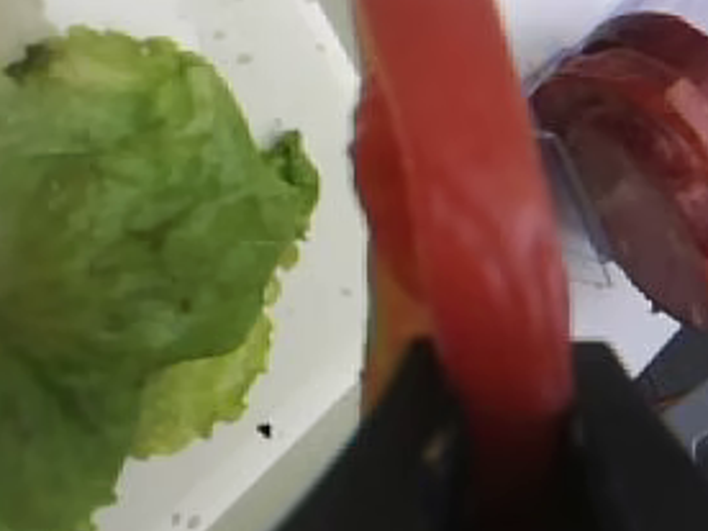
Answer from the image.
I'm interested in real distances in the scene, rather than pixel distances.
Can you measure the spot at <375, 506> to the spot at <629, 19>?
24 centimeters

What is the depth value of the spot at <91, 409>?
25 centimeters

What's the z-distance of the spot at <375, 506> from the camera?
9 centimeters

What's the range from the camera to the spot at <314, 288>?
30 centimeters

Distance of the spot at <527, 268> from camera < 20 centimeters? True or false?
True

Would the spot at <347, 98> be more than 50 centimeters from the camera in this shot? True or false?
False

